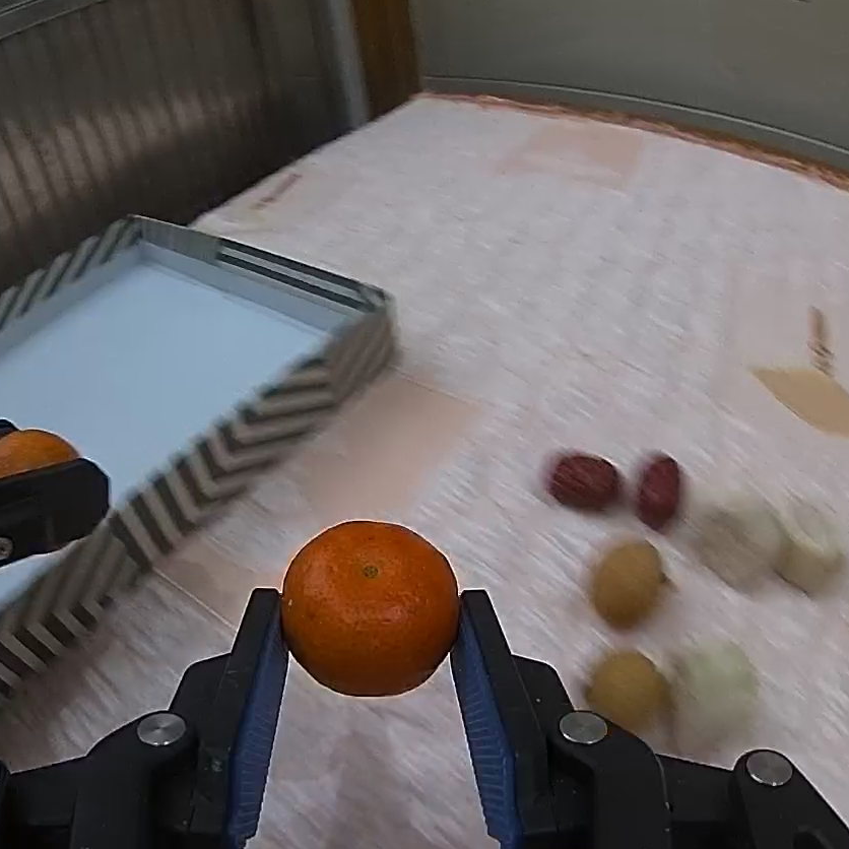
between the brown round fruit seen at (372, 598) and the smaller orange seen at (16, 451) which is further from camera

smaller orange

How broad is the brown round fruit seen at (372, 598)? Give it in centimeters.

3.2

